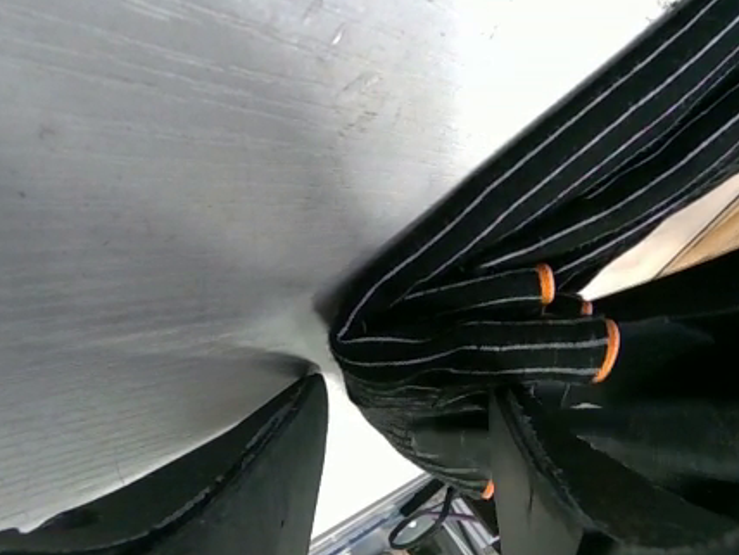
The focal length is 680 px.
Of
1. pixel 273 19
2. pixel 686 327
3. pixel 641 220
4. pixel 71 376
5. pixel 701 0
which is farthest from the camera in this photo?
pixel 686 327

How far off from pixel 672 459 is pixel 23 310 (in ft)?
0.433

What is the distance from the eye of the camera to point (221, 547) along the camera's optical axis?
7.9 cm

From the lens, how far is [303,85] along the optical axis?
7.2 centimetres

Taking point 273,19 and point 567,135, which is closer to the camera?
point 273,19

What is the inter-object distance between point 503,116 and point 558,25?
0.017 m

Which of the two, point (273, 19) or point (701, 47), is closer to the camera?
point (273, 19)

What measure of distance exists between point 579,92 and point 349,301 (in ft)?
0.181

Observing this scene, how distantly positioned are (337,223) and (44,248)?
43mm

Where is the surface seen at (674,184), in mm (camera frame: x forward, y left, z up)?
(133, -61, 19)

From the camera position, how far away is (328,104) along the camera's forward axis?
0.078 meters

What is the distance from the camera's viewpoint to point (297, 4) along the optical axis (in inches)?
2.49

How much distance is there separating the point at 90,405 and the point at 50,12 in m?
0.063

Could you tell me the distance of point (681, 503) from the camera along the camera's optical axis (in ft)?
0.243

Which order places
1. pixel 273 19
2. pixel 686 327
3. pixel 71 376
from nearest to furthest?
pixel 273 19
pixel 71 376
pixel 686 327

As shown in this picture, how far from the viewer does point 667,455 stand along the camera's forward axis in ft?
0.478

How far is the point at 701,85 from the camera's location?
0.123 meters

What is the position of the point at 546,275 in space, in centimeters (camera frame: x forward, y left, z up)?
(12.7, -3.4, 0.0)

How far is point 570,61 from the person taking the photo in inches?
4.17

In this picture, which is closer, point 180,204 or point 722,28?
point 180,204

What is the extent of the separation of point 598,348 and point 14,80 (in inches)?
4.19

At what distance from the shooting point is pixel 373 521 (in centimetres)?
51.2

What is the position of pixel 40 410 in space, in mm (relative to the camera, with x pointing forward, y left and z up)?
(91, 43, -17)
